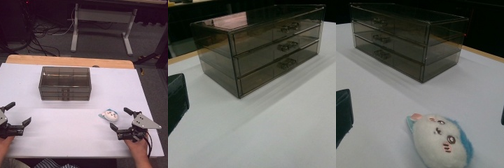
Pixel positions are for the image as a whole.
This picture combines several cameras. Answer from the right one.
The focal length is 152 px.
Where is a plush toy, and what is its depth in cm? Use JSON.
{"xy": [440, 142], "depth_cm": 13.3}
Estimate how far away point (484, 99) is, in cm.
25.0
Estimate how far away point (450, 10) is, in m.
1.506
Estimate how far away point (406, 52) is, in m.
0.276
